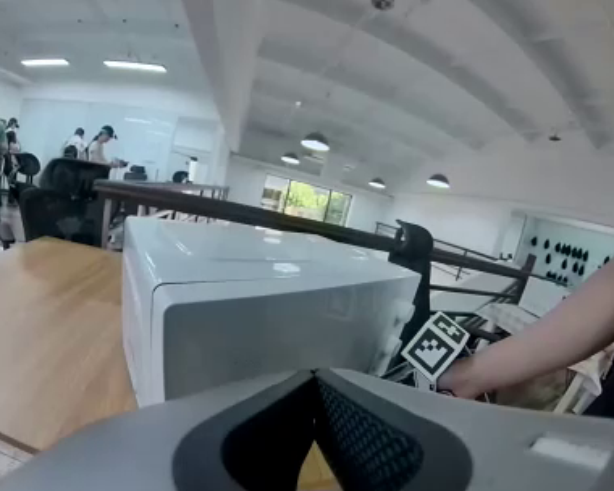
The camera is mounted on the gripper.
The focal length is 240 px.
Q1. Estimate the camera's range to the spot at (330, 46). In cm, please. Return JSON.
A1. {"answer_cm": 292.9}

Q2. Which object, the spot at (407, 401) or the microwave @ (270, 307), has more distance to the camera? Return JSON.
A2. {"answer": "microwave @ (270, 307)"}

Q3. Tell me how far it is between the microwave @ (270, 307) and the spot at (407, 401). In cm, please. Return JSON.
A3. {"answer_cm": 14.7}

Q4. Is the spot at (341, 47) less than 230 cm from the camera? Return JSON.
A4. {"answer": false}

